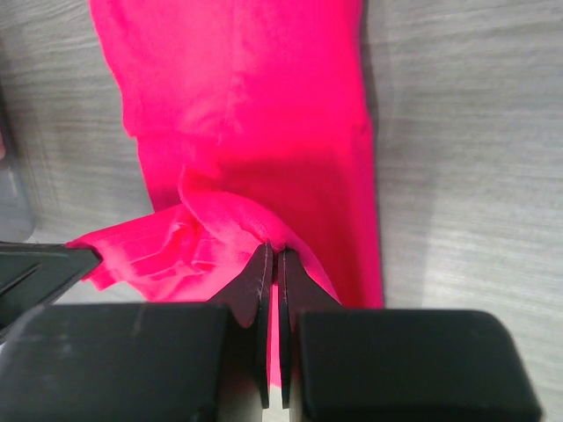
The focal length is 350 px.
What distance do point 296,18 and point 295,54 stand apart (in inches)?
0.69

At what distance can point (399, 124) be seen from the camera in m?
0.186

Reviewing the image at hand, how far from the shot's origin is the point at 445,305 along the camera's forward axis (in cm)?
20.4

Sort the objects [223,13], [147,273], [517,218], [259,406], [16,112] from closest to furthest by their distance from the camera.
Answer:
[259,406]
[517,218]
[223,13]
[147,273]
[16,112]

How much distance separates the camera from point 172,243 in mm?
232

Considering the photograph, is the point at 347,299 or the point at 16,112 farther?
the point at 16,112

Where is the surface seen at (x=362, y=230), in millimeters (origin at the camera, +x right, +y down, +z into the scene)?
(48, 12, 205)

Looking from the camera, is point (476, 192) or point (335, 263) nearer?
point (476, 192)

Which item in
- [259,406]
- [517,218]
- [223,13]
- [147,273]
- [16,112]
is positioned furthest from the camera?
[16,112]

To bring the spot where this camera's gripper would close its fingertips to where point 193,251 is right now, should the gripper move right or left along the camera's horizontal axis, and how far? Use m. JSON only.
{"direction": "left", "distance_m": 0.057}

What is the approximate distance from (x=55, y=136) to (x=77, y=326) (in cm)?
39.6

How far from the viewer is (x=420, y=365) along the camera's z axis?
31mm

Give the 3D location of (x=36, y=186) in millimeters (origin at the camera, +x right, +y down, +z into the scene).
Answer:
(-295, -28, 408)

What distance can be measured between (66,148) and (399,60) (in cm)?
33.3

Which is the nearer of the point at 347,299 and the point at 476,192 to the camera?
the point at 476,192

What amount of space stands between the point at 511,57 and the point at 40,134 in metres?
0.423

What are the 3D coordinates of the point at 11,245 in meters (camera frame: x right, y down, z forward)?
(-0.181, 0.024, 0.227)

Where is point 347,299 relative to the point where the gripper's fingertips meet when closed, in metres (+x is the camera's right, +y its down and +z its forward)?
(0.043, 0.038, 0.066)

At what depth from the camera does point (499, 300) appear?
188 mm

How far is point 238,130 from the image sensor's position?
220mm

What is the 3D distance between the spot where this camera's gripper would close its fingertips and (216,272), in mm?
98

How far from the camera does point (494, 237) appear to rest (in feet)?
0.590

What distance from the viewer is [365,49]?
18.3cm

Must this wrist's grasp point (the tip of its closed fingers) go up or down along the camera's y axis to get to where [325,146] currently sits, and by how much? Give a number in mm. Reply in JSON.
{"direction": "up", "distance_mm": 55}

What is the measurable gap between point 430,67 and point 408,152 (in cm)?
4.4

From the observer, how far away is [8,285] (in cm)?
21.8

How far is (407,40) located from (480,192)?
86 mm
